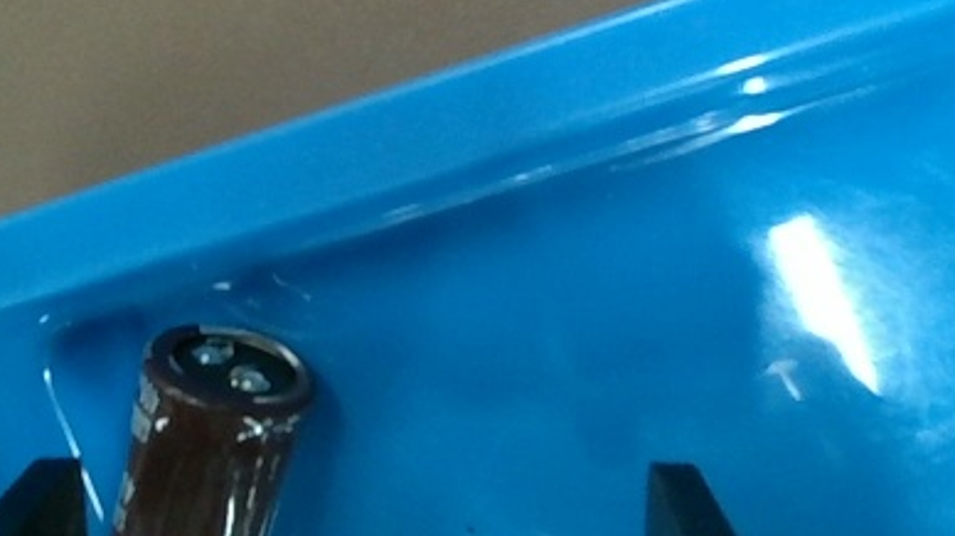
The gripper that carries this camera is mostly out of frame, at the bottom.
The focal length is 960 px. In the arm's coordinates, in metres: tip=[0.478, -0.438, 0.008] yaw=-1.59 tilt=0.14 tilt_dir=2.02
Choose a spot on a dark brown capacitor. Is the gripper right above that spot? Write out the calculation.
Dark brown capacitor: pixel (190, 515)
Where the gripper would land: (378, 482)
Error right in the image ≈ -0.025 m
Error up in the image ≈ 0.008 m (measured in the arm's xy plane; from this camera angle, the point appears below the landing spot)
Image right, in the arm's axes = (cos(yaw), sin(yaw)) = (cos(-1.59), sin(-1.59)) = (-0.019, -1.000)
Image up, in the arm's axes = (-sin(yaw), cos(yaw)) = (1.000, -0.019)
Move = error right × image right + error up × image up = -0.025 × (-0.019, -1.000) + 0.008 × (1.000, -0.019) = (0.008, 0.025) m
Target = tip + move = (0.478, -0.438) + (0.008, 0.025) = (0.486, -0.413) m
Distance to move = √(0.008² + 0.025²) = 0.026 m
Lined up (within 0.02 m)? 0.026 ≥ 0.02, so no
